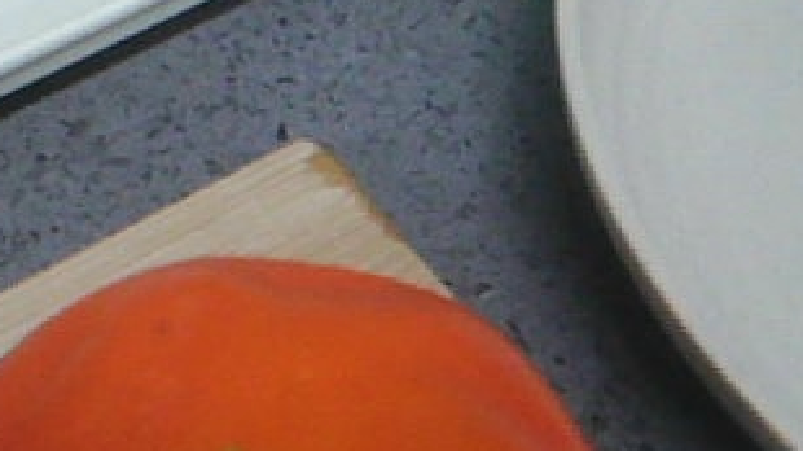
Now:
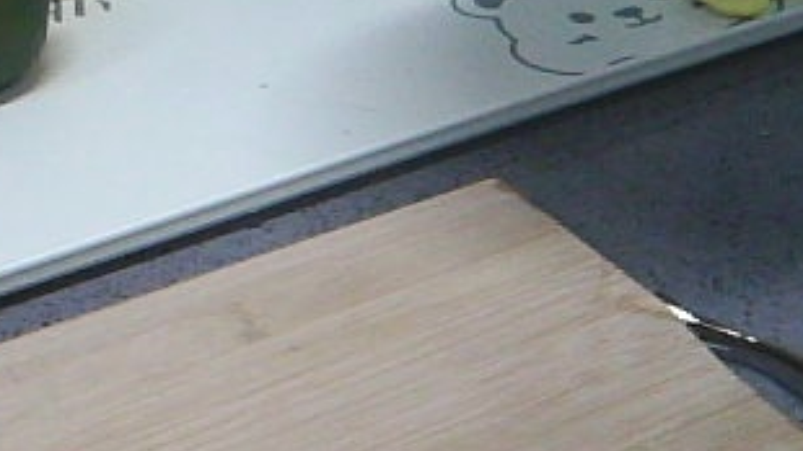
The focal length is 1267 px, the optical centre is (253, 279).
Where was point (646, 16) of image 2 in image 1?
out of view
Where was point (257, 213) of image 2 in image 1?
out of view
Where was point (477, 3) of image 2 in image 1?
out of view
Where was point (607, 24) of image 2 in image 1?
out of view
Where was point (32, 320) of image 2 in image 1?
out of view
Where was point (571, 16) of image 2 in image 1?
out of view
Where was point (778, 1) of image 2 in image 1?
out of view
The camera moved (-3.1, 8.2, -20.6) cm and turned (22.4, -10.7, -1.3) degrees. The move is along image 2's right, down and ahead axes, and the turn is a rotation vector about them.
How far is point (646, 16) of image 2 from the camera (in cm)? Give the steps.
In image 1: out of view, so can't triangulate
Depth by eye ≈ 48.7 cm
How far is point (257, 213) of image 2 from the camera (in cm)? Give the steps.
In image 1: out of view, so can't triangulate
Depth by eye ≈ 40.2 cm
